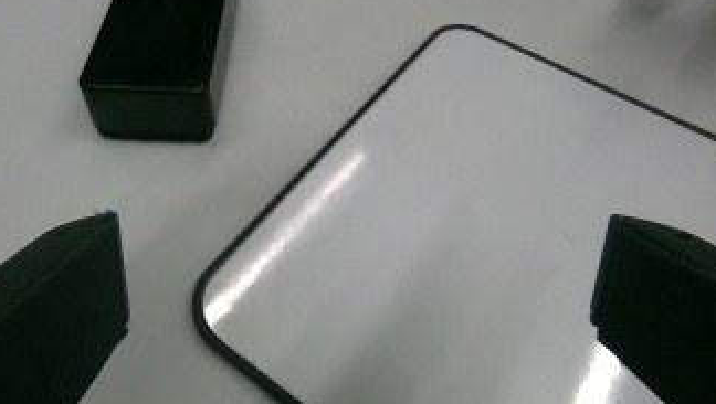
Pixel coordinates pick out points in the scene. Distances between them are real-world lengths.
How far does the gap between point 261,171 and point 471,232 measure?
8.6 cm

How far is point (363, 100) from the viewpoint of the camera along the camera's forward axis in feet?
0.74

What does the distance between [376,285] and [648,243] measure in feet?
0.33

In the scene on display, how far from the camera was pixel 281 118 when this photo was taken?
0.21 meters

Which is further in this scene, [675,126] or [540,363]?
[675,126]

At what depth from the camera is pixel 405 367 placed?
0.15 metres

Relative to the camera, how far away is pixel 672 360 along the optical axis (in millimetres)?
77

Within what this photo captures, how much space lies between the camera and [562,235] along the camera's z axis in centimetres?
19.1

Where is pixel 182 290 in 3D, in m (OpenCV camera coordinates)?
(-0.061, 0.030, 0.161)

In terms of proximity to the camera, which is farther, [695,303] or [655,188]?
[655,188]

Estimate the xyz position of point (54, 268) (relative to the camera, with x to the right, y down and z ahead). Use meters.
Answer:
(-0.043, 0.009, 0.064)

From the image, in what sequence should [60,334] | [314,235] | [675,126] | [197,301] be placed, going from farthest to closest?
[675,126] → [314,235] → [197,301] → [60,334]

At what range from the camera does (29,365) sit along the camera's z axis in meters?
0.06

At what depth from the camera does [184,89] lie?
0.580 feet

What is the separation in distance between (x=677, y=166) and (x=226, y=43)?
0.21 m

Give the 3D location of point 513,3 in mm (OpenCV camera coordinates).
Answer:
(90, -116, 286)

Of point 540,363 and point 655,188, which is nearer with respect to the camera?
point 540,363

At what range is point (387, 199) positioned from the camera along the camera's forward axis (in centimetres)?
19.0

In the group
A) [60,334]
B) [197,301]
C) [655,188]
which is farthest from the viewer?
[655,188]

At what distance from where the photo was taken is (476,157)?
0.683ft

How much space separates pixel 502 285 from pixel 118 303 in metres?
0.13

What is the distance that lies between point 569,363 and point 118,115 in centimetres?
18.6

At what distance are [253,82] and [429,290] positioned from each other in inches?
4.98
